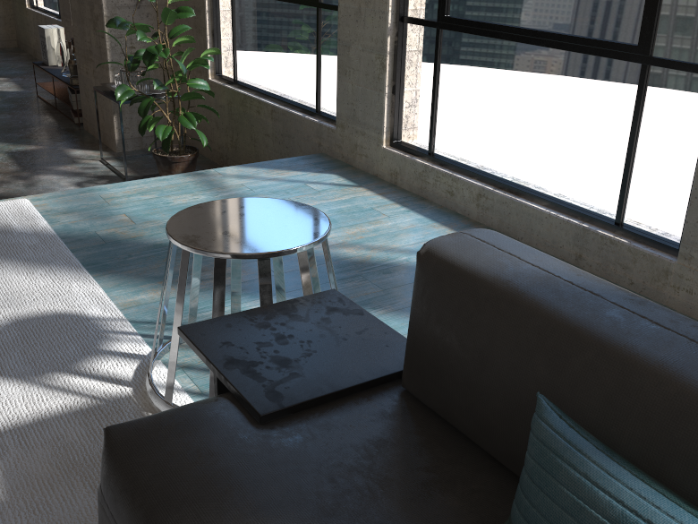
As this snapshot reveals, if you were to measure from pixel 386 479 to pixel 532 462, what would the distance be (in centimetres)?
31

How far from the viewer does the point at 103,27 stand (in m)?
5.94

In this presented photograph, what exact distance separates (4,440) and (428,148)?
255 centimetres

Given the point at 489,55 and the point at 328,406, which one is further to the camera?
the point at 489,55

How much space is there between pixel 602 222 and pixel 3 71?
338 inches

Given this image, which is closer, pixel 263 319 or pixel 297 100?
pixel 263 319

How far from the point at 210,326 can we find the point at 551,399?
848 mm

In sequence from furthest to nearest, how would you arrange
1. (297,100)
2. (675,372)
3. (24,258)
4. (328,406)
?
(297,100) > (24,258) > (328,406) > (675,372)

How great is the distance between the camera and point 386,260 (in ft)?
10.5

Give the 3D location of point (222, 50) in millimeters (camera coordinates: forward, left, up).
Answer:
(5768, 920, 1532)

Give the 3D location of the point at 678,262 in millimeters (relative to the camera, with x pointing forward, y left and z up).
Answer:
(2790, -1145, -4)

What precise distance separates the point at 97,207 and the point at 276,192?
864 millimetres

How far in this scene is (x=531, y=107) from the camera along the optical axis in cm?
333

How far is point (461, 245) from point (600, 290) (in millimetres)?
278

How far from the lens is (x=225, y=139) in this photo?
19.2 ft

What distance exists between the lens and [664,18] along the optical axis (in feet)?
9.01

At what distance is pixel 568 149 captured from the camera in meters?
3.21

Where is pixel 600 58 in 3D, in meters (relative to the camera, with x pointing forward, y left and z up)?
(3.00, -0.93, 0.76)

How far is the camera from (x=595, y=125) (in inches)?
121

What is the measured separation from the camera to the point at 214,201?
2323 mm

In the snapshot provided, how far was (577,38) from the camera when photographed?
3.06 m

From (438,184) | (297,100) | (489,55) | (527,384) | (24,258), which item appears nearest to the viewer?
(527,384)

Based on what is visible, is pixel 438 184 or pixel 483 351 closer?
pixel 483 351
